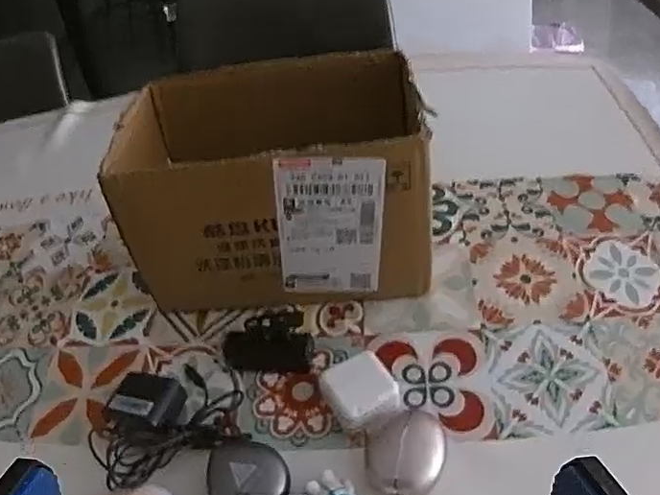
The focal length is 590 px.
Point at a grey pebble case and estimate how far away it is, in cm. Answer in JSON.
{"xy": [245, 480], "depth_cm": 36.1}
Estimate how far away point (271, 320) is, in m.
0.424
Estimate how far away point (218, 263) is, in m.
0.457
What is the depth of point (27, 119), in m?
0.872
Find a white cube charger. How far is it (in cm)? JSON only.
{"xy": [359, 393], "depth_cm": 39.1}
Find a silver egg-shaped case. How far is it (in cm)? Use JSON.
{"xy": [406, 452], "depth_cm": 35.6}
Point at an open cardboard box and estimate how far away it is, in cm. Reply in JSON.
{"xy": [276, 199], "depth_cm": 40.6}
